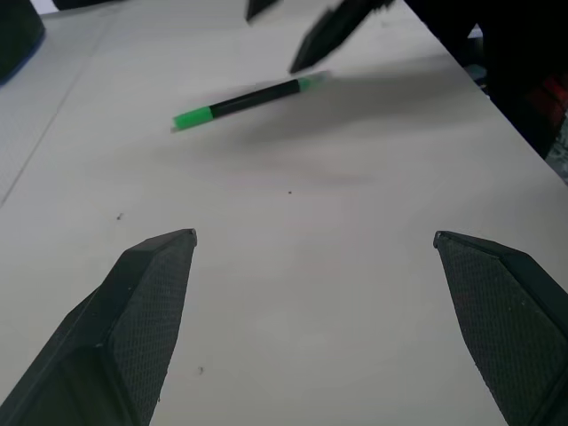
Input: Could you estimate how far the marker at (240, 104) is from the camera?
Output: 303 millimetres
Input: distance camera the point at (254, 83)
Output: 335 millimetres
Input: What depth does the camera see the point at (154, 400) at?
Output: 71 millimetres
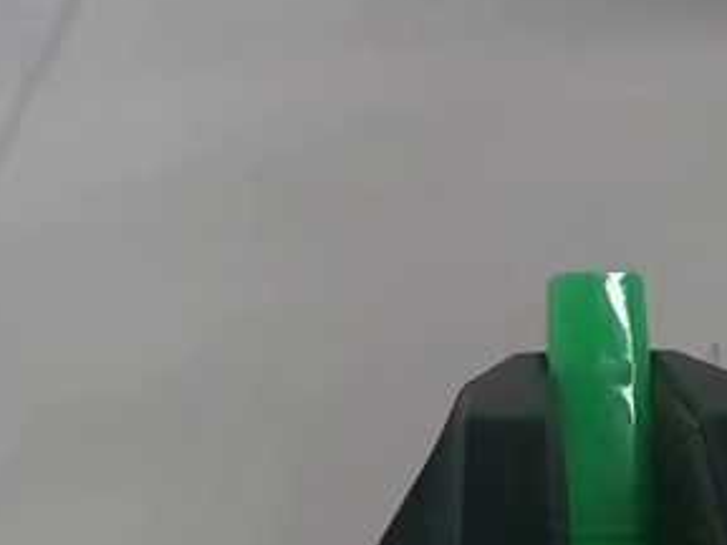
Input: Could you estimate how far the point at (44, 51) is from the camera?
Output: 261 millimetres
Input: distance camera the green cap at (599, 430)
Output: 88 millimetres
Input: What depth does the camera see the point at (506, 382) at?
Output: 88 millimetres
